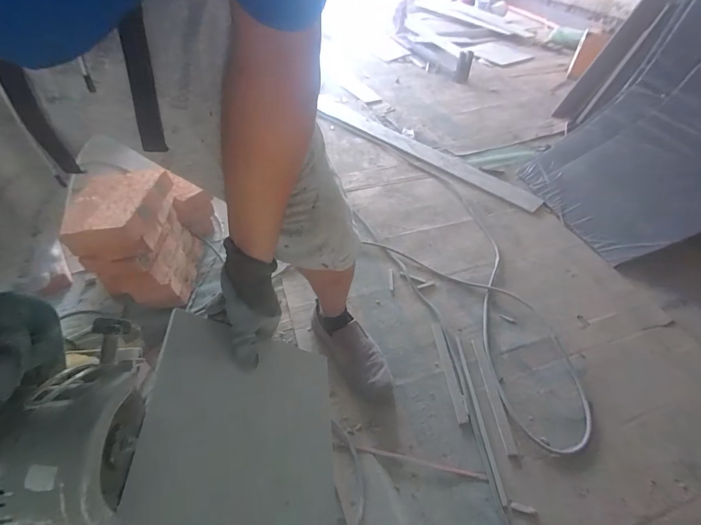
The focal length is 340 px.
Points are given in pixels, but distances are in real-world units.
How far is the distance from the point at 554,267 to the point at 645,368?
32.8cm

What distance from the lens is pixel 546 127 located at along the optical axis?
157.6cm

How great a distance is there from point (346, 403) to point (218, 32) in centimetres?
66.3

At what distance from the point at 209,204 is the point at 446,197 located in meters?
0.813

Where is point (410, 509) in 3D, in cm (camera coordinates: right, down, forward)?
(10.7, 44.4, 61.7)

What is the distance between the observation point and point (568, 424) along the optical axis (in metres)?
0.725

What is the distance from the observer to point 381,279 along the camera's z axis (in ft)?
3.194

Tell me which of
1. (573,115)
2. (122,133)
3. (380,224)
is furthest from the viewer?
(573,115)

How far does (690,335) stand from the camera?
2.875 ft

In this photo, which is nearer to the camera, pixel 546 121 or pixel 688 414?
pixel 688 414

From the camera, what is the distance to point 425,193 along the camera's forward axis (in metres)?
1.275

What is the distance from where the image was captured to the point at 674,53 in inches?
41.57

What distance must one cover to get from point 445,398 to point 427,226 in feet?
1.871

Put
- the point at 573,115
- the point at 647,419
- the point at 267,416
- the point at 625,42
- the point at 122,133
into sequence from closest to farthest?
1. the point at 122,133
2. the point at 267,416
3. the point at 647,419
4. the point at 625,42
5. the point at 573,115

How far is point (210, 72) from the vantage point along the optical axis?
0.370m

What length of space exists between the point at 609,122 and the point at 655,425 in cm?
103.2

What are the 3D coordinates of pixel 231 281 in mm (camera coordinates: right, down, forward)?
(-143, 23, 413)

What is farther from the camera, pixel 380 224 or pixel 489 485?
pixel 380 224

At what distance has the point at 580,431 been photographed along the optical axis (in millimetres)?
716

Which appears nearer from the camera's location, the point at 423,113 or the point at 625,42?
the point at 625,42

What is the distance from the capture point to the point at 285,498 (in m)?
0.489

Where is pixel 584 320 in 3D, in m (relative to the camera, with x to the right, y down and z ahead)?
(0.606, 0.151, 0.891)

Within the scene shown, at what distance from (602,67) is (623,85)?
0.198 metres
